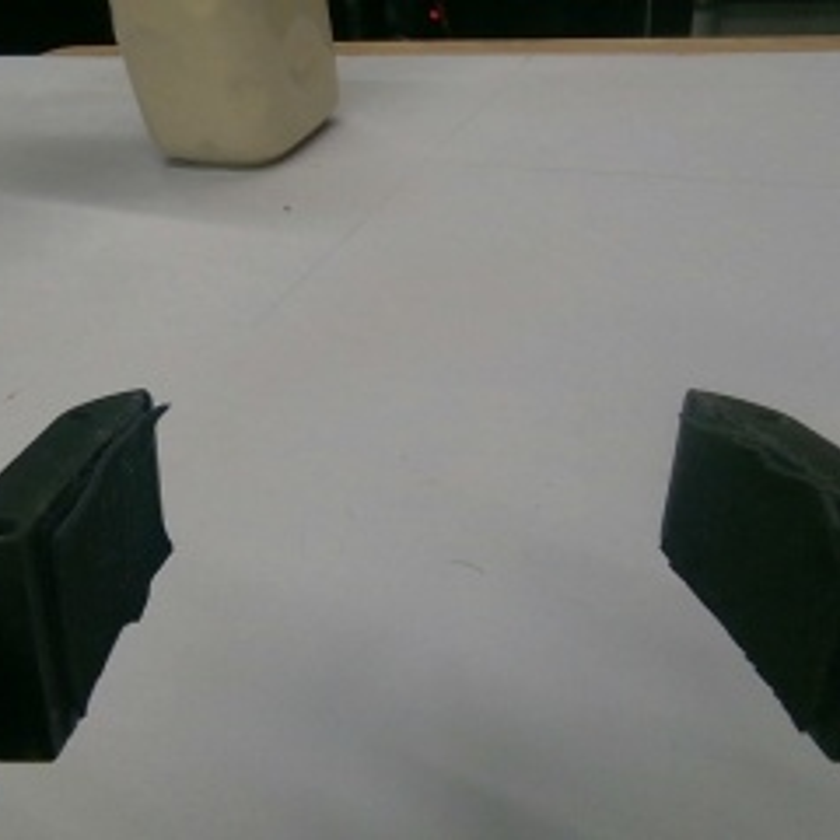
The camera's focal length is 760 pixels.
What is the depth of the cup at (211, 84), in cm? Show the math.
True size ≈ 9.7 cm
Edge pixels: (131, 84), (337, 84)
Apparent size = 337 − 131 = 206 px
Depth = focal length × true size / apparent size = 760 × 9.7 / 206 = 35.8 cm
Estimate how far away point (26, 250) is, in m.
0.327
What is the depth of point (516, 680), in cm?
14.5
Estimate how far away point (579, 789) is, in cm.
12.9
